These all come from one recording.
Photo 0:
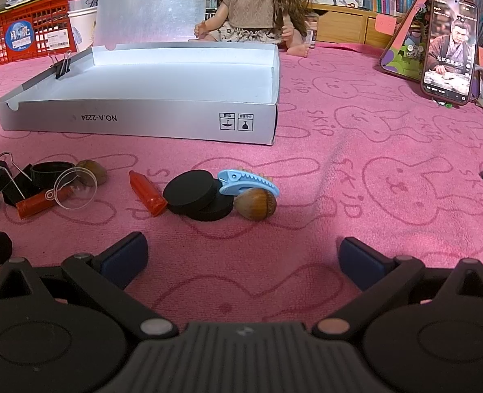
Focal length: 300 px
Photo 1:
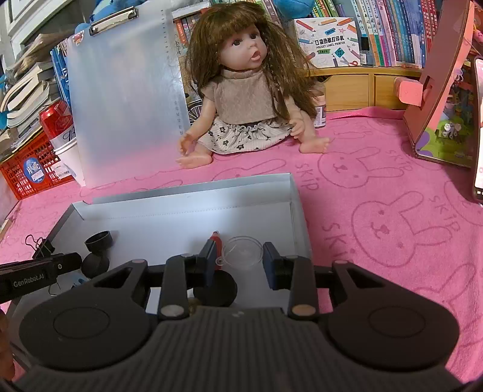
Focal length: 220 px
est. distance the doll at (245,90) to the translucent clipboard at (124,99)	209 mm
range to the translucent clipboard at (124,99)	329 mm
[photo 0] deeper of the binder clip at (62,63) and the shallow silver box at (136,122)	the binder clip
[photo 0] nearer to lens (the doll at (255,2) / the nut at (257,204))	the nut
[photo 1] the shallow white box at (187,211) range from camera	239 mm
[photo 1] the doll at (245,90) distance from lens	295 mm
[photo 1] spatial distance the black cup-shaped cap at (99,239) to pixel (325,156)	295 mm
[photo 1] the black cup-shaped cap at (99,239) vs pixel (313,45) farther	pixel (313,45)
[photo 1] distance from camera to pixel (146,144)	345 mm
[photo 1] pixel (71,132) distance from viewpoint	328 mm
